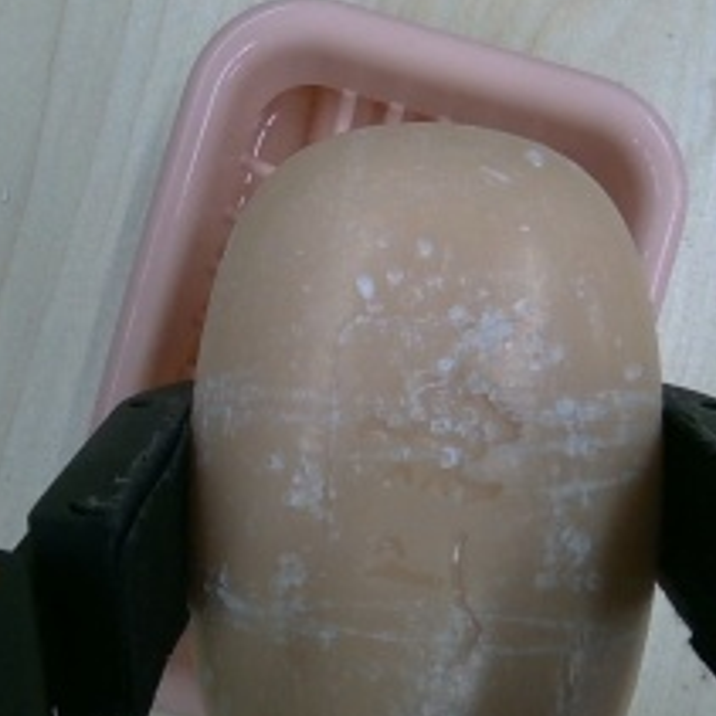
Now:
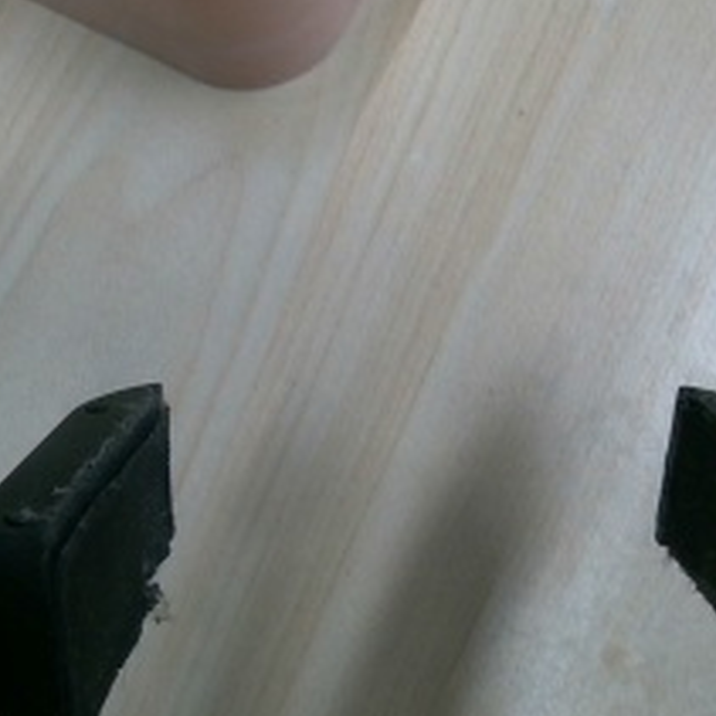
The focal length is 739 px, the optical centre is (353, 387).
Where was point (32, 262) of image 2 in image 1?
out of view
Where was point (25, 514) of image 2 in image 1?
on the gripper
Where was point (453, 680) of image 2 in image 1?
out of view
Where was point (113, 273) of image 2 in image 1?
out of view
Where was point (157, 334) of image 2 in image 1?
out of view
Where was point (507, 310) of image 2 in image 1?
out of view
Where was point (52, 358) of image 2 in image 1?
out of view
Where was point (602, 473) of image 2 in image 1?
out of view
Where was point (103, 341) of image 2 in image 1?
out of view
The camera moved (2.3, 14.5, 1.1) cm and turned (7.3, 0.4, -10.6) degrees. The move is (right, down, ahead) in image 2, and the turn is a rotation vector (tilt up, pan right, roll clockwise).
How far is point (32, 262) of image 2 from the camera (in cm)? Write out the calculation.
Match in image 1: out of view, so can't triangulate
Depth ≈ 13.3 cm
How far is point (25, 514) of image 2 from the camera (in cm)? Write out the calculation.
Match in image 1: it moves with the camera, so can't triangulate
Depth ≈ 6.6 cm
